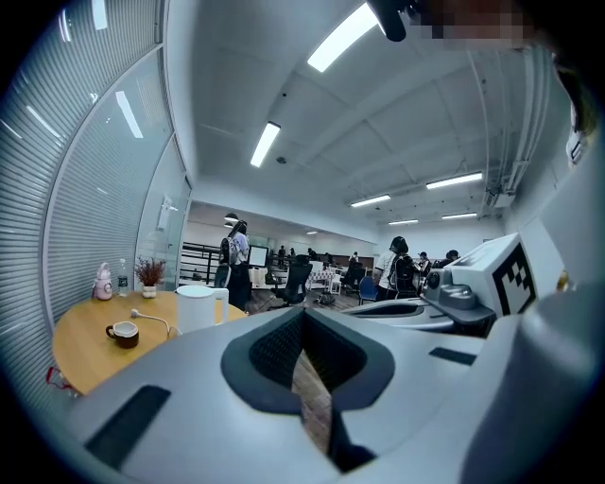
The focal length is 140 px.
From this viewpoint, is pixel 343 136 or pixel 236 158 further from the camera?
pixel 236 158

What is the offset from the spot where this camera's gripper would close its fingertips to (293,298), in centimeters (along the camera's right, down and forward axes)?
(-15.3, 90.7, 211.2)

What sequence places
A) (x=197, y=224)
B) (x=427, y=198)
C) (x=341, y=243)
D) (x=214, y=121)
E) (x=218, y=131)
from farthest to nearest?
(x=341, y=243) > (x=197, y=224) > (x=427, y=198) > (x=218, y=131) > (x=214, y=121)

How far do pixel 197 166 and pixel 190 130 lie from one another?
1187 millimetres

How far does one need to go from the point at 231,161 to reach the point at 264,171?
985 millimetres

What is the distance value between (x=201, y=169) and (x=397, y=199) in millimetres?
6173

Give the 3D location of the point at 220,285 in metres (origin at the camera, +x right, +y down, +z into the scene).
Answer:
(-1.304, 0.745, 2.041)

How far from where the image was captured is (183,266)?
321.9 cm

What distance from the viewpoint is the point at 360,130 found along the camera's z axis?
2388mm

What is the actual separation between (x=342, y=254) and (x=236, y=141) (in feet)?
18.628

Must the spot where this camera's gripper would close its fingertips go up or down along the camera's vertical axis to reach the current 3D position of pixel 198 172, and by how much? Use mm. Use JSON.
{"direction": "up", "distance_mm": 1637}

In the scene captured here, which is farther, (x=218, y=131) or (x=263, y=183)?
(x=263, y=183)

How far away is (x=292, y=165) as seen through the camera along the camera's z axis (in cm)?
389.6

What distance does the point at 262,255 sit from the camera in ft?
9.766

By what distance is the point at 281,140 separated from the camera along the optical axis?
9.646ft

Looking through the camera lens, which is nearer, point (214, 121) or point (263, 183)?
point (214, 121)

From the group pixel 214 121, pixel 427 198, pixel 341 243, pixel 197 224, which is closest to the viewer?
pixel 214 121

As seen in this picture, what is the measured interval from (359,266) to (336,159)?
3.119m

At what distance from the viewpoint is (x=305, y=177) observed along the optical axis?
4397 mm

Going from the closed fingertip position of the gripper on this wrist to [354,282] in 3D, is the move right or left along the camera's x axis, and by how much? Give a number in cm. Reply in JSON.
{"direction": "right", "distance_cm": 158.7}

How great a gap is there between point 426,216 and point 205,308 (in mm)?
7197

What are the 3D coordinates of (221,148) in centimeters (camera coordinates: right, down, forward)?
(-207.2, -233.1, 301.9)

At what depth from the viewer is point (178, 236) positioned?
2.433m

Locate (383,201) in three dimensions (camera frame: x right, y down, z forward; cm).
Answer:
(302.9, -141.3, 484.6)

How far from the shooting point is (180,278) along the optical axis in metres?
3.033

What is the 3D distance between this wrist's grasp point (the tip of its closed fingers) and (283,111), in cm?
324.1

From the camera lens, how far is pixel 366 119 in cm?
209.0
